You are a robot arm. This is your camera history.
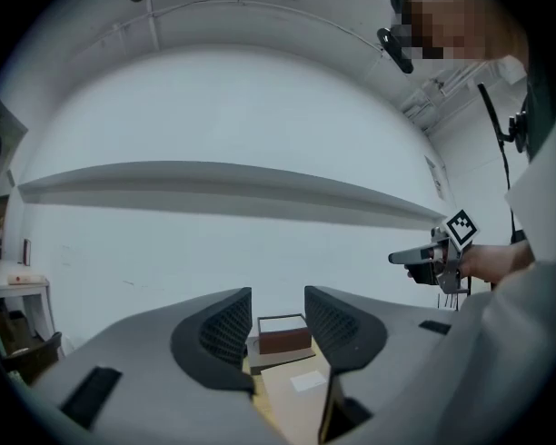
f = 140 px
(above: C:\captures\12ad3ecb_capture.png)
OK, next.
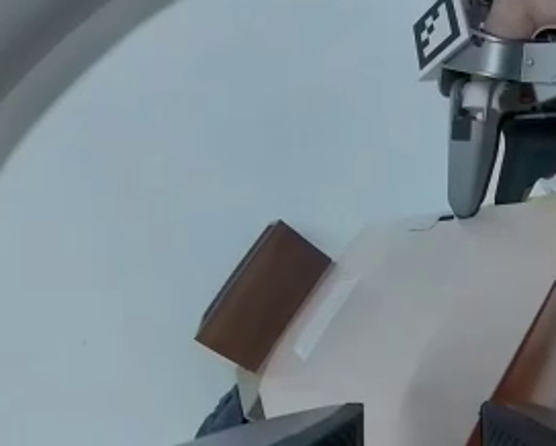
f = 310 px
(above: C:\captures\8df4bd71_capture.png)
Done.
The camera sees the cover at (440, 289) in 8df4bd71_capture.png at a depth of 180 millimeters.
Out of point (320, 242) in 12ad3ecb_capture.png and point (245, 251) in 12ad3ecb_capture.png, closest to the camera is point (245, 251) in 12ad3ecb_capture.png.
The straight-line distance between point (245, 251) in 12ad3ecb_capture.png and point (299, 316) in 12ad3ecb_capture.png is 391 millimeters.
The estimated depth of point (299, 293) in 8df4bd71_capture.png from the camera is 450 millimeters.
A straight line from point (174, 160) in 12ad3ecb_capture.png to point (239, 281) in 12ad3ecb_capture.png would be 547 millimeters long.
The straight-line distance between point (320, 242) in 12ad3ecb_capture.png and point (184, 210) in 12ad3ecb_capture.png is 667 millimeters.
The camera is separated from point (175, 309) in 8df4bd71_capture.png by 551 millimeters.
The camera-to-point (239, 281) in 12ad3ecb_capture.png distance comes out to 548 millimeters.
